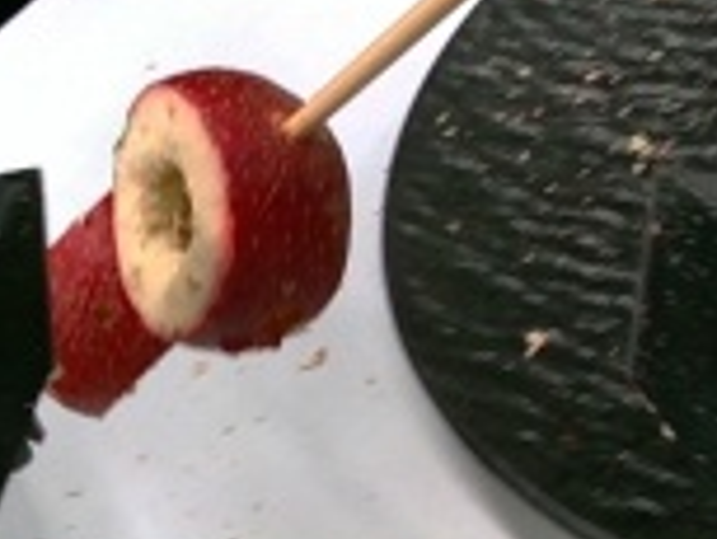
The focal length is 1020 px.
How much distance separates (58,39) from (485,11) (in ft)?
0.903

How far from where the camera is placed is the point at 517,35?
0.257 metres

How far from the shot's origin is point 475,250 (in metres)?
0.221

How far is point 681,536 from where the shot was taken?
0.158 meters

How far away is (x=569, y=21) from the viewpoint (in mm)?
254

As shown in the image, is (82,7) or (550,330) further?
(82,7)

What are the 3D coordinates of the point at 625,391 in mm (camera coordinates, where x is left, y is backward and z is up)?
(-46, -185, -21)

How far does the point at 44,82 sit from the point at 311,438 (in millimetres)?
277

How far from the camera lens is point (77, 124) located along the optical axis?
400 mm

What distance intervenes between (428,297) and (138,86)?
22.0 cm

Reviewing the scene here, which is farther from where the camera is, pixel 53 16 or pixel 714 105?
pixel 53 16

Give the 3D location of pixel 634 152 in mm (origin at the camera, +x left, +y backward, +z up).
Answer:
(-59, -225, 26)

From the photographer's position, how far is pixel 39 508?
26.6 cm

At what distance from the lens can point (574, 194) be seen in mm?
224

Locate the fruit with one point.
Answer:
(227, 208)

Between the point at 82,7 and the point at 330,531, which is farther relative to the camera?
the point at 82,7

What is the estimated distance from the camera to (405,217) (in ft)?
0.757
